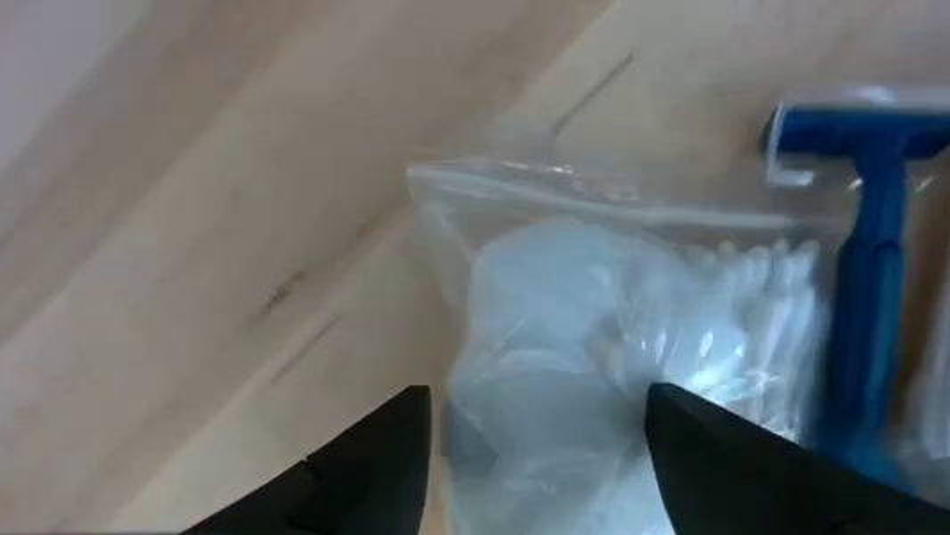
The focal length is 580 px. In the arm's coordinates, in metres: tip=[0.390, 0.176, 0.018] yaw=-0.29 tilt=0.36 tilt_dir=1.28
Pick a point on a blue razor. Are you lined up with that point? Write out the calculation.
Blue razor: at (874, 266)
Going straight down, the gripper lands at: (551, 415)
Error right in the picture ≈ 0.070 m
Error up in the picture ≈ 0.029 m
Picture right, in the arm's axes = (cos(yaw), sin(yaw)) = (cos(-0.29), sin(-0.29)) = (0.958, -0.286)
Picture up, in the arm's axes = (-sin(yaw), cos(yaw)) = (0.286, 0.958)
Move = error right · picture right + error up · picture up = 0.070 · (0.958, -0.286) + 0.029 · (0.286, 0.958) = (0.075, 0.008) m
Target = tip + move = (0.390, 0.176) + (0.075, 0.008) = (0.465, 0.184) m
Length of the move = √(0.075² + 0.008²) = 0.075 m
Lined up (within 0.02 m)? 0.075 ≥ 0.02, so no
